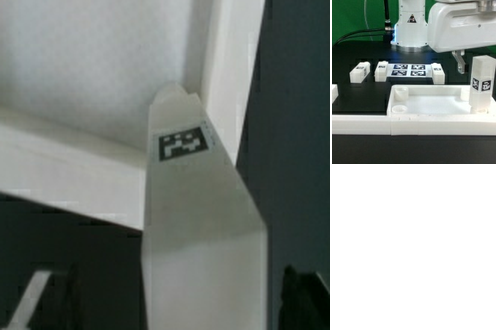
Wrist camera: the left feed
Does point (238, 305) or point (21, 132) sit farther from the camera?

point (21, 132)

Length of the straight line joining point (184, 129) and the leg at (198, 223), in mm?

56

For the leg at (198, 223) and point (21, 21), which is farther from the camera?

point (21, 21)

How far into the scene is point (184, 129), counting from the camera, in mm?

119

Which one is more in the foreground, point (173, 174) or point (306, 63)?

point (173, 174)

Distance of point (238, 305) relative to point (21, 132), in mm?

157

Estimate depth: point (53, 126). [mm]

182

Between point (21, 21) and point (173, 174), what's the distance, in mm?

148

